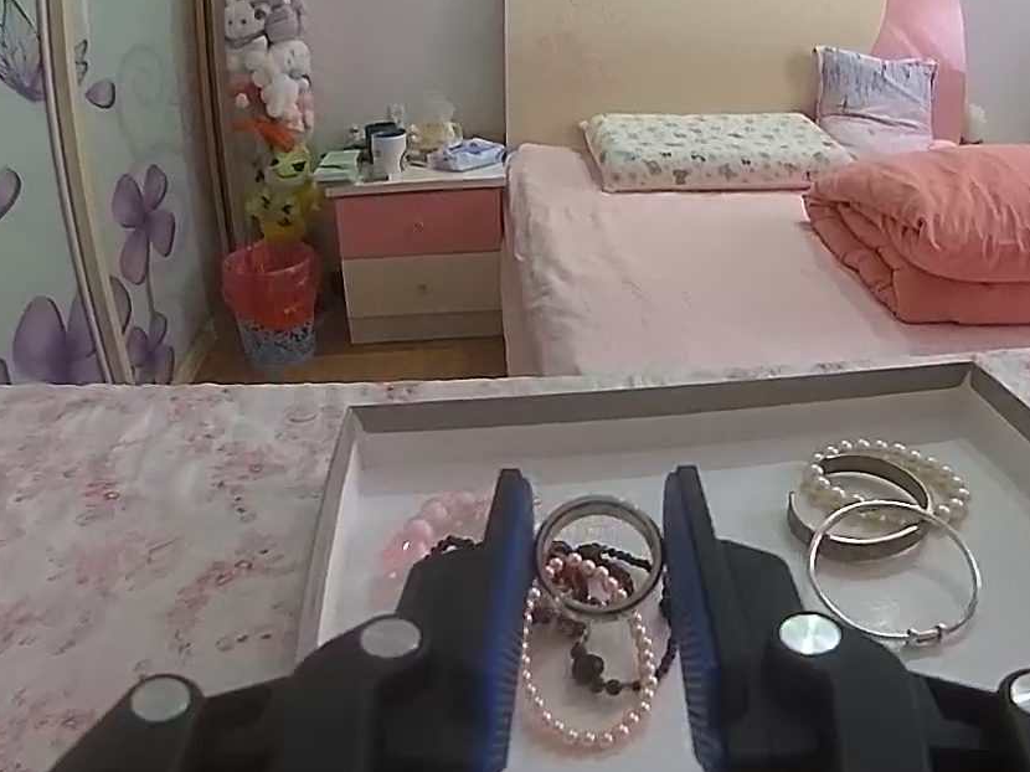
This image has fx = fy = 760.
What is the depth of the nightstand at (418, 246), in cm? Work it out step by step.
Actual size: about 46.8 cm
Opposite edges: (414, 166), (423, 340)
Size in the image = sqrt((423 - 414)^2 + (340 - 166)^2) = 174 px
Depth = focal length * actual size / size in the image = 760 * 46.8 / 174 = 204.4 cm
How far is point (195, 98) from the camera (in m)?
1.860
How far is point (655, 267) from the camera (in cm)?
139.5
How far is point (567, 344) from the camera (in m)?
1.138
